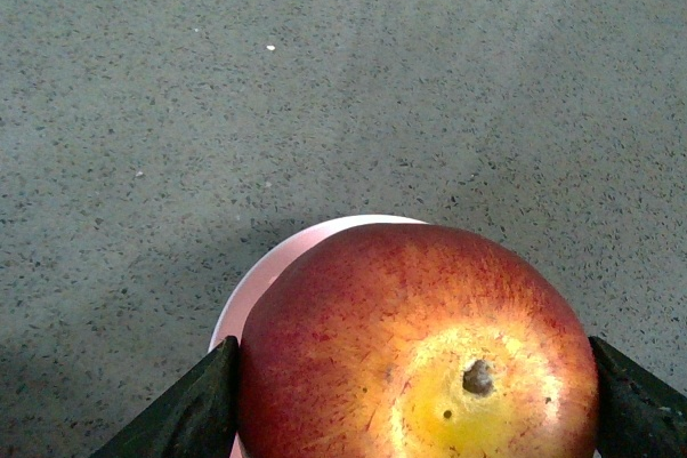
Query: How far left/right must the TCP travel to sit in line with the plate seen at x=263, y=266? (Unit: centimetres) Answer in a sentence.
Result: The lateral offset of the plate seen at x=263, y=266 from the gripper fingertips is 4.3 cm to the left.
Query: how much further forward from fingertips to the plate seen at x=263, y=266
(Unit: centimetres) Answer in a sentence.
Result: The gripper's remaining advance to be level with the plate seen at x=263, y=266 is 5.5 cm.
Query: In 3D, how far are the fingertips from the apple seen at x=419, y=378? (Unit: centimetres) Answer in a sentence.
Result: The straight-line distance between the gripper tips and the apple seen at x=419, y=378 is 2.7 cm.
